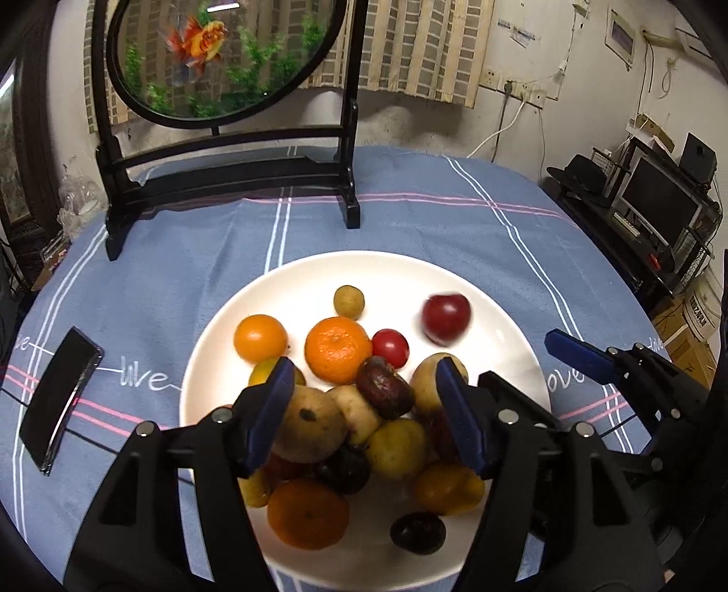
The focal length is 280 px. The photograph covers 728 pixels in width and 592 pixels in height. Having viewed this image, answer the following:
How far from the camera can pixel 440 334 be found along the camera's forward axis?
20.0 cm

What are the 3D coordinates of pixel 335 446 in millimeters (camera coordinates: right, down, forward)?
(-14, 79, 125)

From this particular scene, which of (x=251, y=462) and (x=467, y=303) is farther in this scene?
(x=467, y=303)

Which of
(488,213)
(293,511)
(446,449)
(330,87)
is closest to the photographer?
(293,511)

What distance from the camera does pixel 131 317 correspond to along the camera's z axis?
0.657ft

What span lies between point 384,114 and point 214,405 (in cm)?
99.1

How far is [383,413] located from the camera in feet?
0.474

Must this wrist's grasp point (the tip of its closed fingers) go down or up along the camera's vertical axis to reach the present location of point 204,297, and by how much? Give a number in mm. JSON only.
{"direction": "up", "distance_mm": 27}

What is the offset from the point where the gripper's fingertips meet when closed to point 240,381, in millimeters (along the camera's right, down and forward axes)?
(-86, 30, 45)

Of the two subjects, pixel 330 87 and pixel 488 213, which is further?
pixel 330 87

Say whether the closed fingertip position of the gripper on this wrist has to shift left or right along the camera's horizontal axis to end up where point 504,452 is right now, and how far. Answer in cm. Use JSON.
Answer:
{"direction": "right", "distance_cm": 3.8}

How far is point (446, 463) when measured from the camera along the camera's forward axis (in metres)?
0.127

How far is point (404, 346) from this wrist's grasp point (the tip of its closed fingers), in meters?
0.063

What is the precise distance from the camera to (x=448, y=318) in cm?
19.5

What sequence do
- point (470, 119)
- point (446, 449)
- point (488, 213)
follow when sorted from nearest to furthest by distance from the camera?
point (446, 449)
point (488, 213)
point (470, 119)

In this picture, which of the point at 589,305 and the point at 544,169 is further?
the point at 544,169

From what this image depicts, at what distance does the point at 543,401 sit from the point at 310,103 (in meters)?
0.987

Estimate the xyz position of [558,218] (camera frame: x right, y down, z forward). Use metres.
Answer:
(0.344, -0.125, 0.398)

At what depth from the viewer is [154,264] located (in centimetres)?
25.1

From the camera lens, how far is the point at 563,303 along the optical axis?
26.2cm

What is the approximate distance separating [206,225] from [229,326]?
7.33 inches

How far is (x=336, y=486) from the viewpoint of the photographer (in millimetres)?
120

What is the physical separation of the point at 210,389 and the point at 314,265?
129 millimetres

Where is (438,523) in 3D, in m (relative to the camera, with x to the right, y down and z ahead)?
(0.040, 0.126, 0.107)

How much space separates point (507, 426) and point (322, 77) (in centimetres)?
97.5

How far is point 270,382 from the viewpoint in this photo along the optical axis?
3.75 inches

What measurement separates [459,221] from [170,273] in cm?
35.3
